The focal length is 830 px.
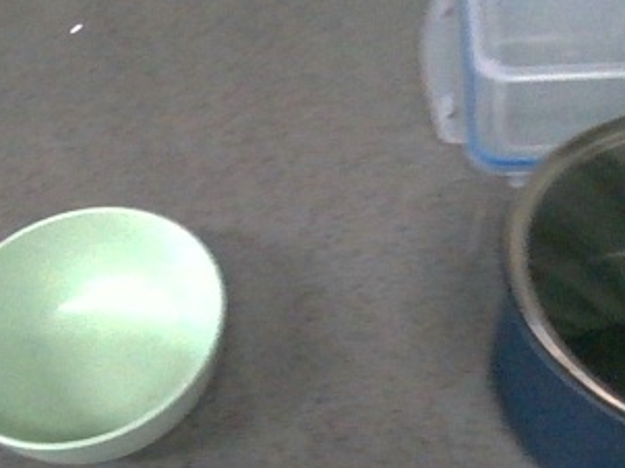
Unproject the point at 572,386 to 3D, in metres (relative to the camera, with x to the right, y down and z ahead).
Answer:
(0.092, 0.055, 0.297)

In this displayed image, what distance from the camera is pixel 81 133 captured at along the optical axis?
54.6cm

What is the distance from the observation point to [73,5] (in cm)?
65.0

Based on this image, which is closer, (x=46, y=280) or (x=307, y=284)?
(x=46, y=280)

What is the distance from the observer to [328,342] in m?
0.419

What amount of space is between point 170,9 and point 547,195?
38.0cm

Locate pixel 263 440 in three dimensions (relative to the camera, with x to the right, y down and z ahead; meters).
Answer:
(-0.023, 0.098, 0.383)

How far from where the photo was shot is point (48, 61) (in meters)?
0.603

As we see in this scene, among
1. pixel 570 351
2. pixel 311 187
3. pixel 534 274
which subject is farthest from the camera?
pixel 311 187

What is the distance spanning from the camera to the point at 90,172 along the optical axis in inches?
20.43

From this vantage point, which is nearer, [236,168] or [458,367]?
[458,367]

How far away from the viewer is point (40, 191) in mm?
510

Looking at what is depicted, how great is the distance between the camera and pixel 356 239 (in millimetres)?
466

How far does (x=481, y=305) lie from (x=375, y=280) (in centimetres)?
5.6

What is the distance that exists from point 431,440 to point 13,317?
214 millimetres

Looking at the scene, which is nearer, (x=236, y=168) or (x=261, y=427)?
(x=261, y=427)

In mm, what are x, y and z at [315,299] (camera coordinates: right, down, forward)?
(1, 35, 439)

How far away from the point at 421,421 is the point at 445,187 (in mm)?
156

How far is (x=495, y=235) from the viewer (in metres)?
0.461

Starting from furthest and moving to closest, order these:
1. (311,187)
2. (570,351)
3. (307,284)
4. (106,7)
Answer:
(106,7), (311,187), (307,284), (570,351)

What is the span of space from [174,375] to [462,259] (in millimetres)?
166

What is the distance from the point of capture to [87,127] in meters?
0.549

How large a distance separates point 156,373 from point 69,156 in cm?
19.1
